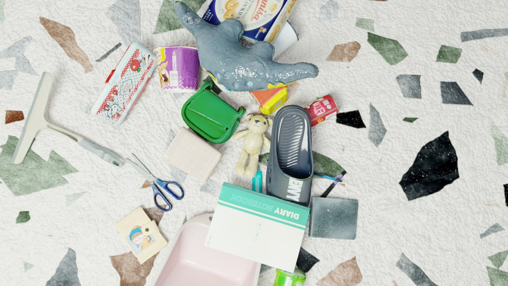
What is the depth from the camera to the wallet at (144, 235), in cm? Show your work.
Opposite edges: (127, 214), (155, 254)
Real span across the line of sight ≈ 11.6 cm
Apparent span = √((155 - 127)² + (254 - 214)²) = 49 px
Focal length ≈ 360 px
Distance from the camera = focal length × real span / apparent span = 360 × 11.6 / 49 = 85.2 cm
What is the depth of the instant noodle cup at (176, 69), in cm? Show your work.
Opposite edges: (157, 68), (199, 68)
Real span across the line of sight ≈ 9.9 cm
Apparent span = 199 - 157 = 42 px
Distance from the camera = focal length × real span / apparent span = 360 × 9.9 / 42 = 84.9 cm
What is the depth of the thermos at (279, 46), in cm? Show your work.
Opposite edges: (214, 82), (291, 24)
Real span across the line of sight ≈ 23.2 cm
Apparent span = √((291 - 214)² + (82 - 24)²) = 96 px
Distance from the camera = focal length × real span / apparent span = 360 × 23.2 / 96 = 87.0 cm
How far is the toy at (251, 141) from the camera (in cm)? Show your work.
Opposite edges: (256, 114), (248, 177)
Real span across the line of sight ≈ 14.9 cm
Apparent span = √((256 - 248)² + (177 - 114)²) = 64 px
Distance from the camera = focal length × real span / apparent span = 360 × 14.9 / 64 = 83.8 cm
